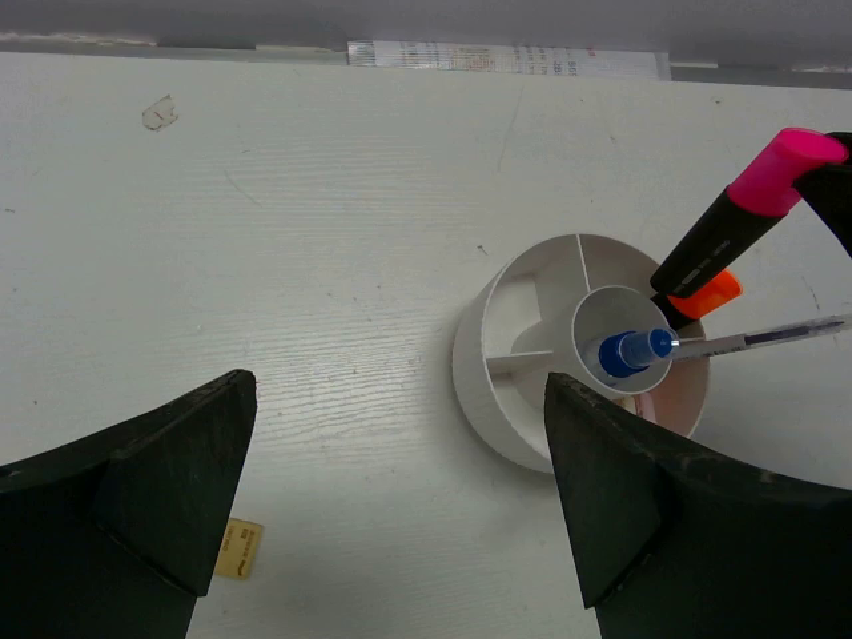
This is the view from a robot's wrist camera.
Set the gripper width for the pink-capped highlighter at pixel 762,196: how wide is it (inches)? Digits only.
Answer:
1.0
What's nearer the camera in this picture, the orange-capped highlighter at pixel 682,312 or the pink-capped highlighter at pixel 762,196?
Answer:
pink-capped highlighter
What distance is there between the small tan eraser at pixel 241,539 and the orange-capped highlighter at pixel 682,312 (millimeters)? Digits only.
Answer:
306
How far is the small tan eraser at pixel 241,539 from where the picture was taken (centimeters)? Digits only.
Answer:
32.2
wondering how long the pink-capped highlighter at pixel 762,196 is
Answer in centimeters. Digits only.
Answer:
10.5
